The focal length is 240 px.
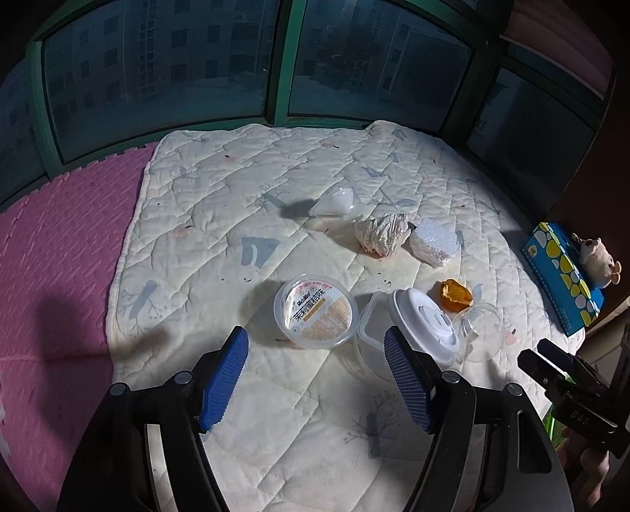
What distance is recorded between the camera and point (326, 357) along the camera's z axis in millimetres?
208

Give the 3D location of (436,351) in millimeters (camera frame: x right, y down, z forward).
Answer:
(100, 69, 172)

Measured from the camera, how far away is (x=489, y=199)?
47.6 cm

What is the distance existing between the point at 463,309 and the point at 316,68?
57.5 centimetres

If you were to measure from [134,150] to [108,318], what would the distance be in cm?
41.6

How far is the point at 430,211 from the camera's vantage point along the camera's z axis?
37.7cm

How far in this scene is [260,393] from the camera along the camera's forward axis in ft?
0.58

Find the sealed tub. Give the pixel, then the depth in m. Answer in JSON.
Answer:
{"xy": [315, 312], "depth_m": 0.200}

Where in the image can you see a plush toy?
(596, 259)

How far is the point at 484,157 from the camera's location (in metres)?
0.64

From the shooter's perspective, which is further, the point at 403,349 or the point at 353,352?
the point at 353,352

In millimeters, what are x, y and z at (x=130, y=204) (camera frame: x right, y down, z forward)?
(-275, -95, 278)

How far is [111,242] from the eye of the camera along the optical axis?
0.762 feet

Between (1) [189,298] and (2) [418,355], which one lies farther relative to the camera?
(1) [189,298]

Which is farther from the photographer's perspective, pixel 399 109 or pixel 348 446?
pixel 399 109

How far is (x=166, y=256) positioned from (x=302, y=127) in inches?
17.20

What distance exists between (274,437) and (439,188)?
50.8cm

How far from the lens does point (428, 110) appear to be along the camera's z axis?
602mm

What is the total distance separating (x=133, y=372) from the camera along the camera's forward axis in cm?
15.5
